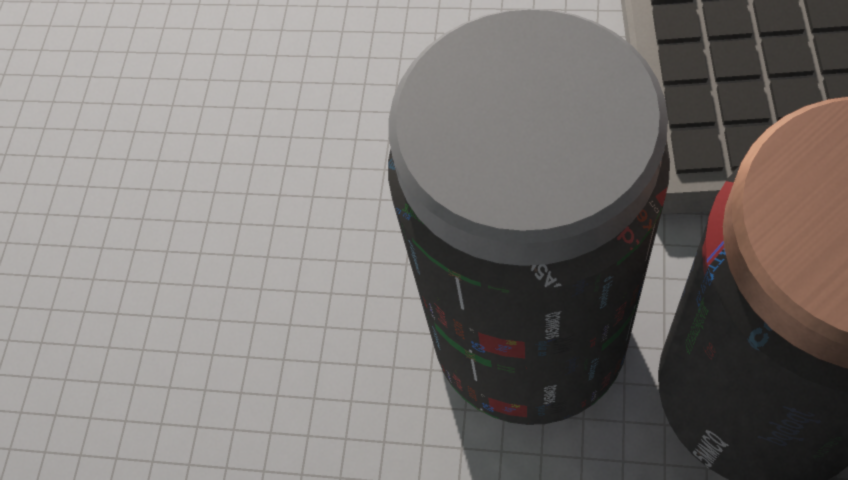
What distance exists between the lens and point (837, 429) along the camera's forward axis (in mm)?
231

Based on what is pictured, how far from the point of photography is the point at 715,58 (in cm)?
35.4

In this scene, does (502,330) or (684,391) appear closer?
(502,330)

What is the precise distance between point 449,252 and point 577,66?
0.05 metres

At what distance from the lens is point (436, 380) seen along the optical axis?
32.9cm

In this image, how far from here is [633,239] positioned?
213mm

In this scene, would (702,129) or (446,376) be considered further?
(702,129)

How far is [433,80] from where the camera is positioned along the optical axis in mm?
214

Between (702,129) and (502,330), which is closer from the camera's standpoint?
(502,330)

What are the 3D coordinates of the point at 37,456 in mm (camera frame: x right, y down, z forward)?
(-135, 75, 332)

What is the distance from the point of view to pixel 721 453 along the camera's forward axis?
0.923ft

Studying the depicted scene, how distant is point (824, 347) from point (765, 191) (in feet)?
0.12

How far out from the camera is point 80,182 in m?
0.38

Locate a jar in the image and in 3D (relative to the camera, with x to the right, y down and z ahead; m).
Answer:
(529, 205), at (0.022, -0.007, 0.198)

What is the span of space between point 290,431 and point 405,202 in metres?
0.14

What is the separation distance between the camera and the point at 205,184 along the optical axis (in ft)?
1.23

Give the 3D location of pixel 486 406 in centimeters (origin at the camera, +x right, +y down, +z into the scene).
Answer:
(2.0, 5.4, 30.6)

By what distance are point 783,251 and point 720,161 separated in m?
0.14
